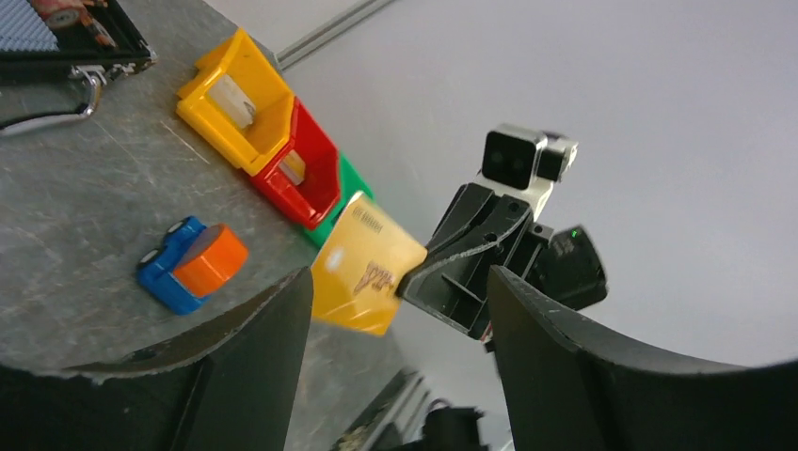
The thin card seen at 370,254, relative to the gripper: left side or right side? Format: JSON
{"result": "left"}

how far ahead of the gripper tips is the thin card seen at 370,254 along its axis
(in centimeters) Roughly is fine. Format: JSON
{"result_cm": 4}

